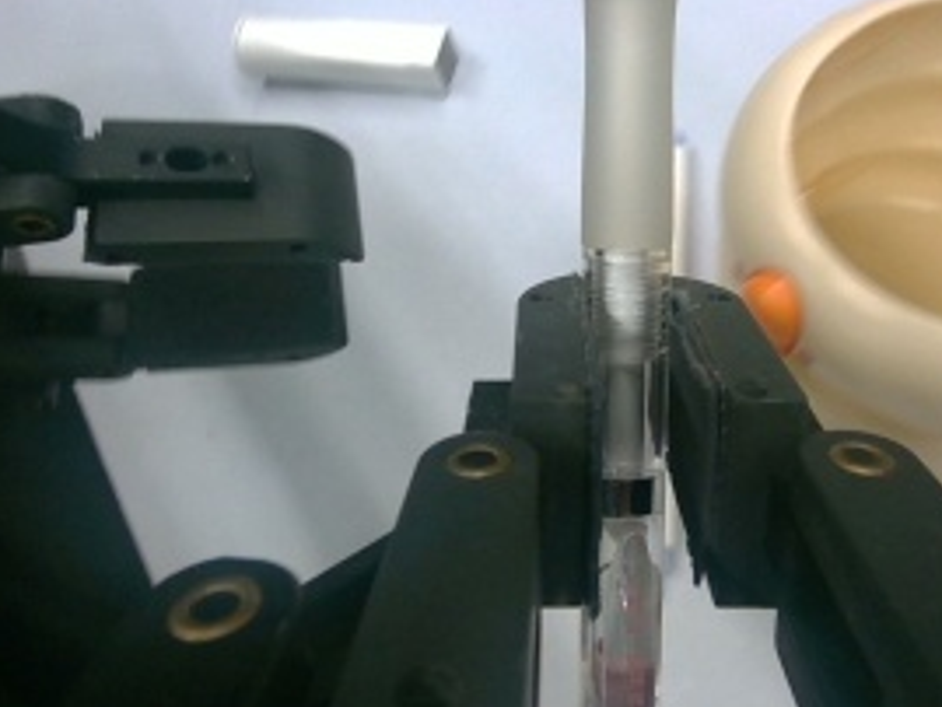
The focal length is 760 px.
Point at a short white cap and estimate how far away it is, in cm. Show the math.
Position in the image: (344, 57)
Edges: (235, 45), (458, 62)
Span in pixels = √((458 − 235)² + (62 − 45)²) = 224 px
True span ≈ 9.0 cm
Depth = focal length × true span / span in pixels = 760 × 9.0 / 224 = 30.5 cm
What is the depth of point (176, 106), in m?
0.33
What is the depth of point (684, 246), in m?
0.26
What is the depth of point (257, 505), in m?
0.25
